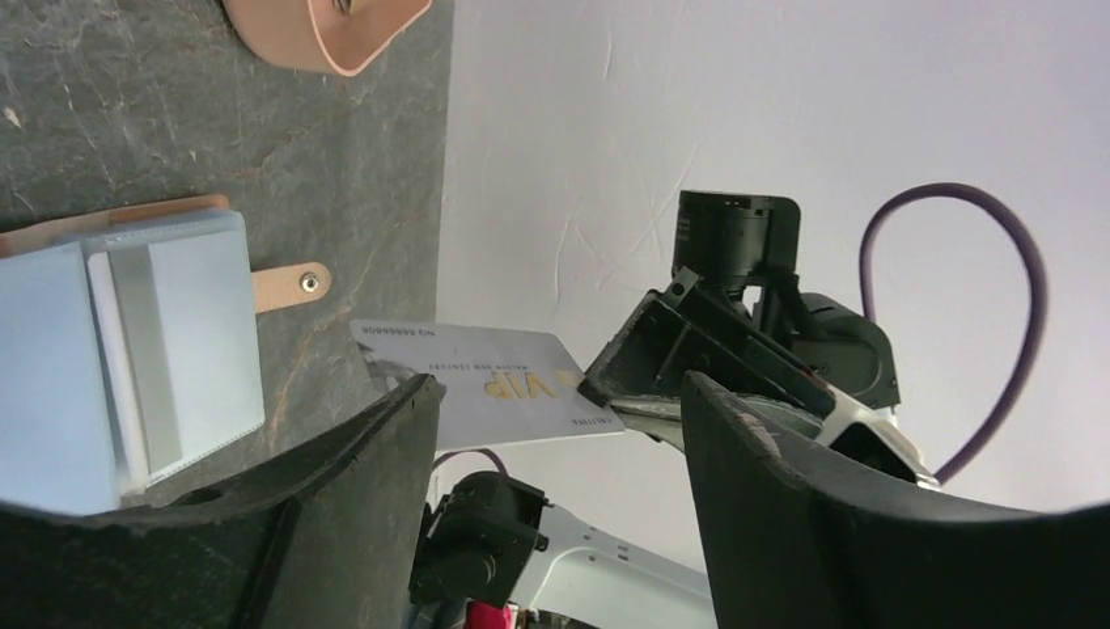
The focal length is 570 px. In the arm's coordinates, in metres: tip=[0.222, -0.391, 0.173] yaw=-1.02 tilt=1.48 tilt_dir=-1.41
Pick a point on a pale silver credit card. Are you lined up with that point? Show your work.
Pale silver credit card: at (507, 372)
Spot straight below the gripper: (25, 339)
Gap right in the picture ≈ 0.009 m
Gap up in the picture ≈ -0.037 m
Picture right, in the arm's axes = (cos(yaw), sin(yaw)) = (cos(-1.02), sin(-1.02)) = (0.523, -0.852)
Picture up, in the arm's axes = (-sin(yaw), cos(yaw)) = (0.852, 0.523)
Move = gap right × picture right + gap up × picture up = 0.009 × (0.523, -0.852) + (-0.037) × (0.852, 0.523) = (-0.027, -0.027) m
New position = tip + move = (0.222, -0.391) + (-0.027, -0.027) = (0.195, -0.418) m
Length of the move = √((-0.027)² + (-0.027)²) = 0.038 m
Lined up (within 0.02 m)? 0.038 ≥ 0.02, so no
